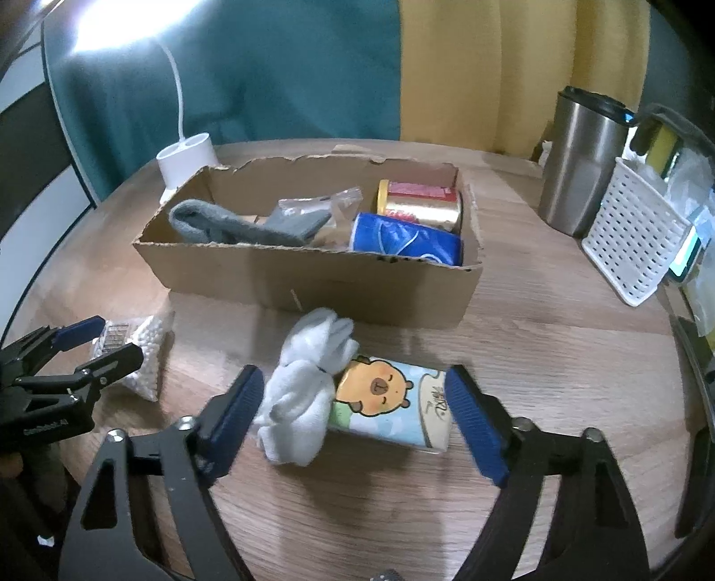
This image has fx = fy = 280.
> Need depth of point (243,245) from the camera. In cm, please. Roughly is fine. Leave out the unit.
15
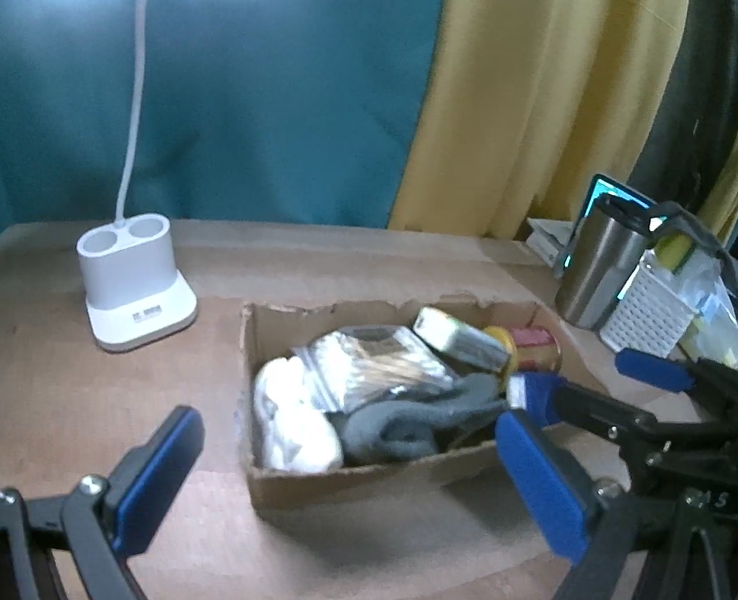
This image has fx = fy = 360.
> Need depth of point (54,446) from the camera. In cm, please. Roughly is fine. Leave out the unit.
16
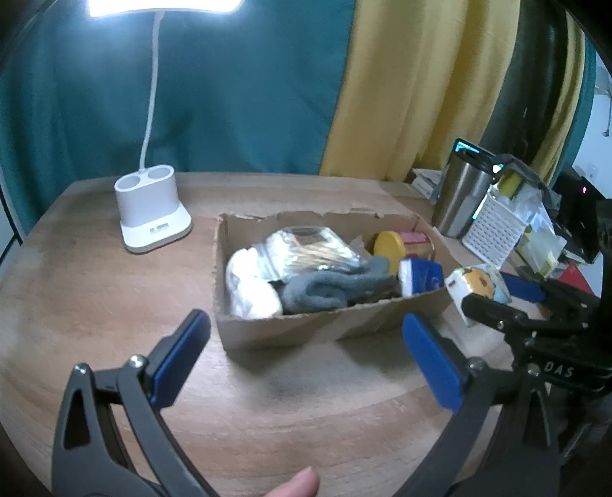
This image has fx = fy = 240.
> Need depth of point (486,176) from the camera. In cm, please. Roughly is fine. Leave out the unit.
30
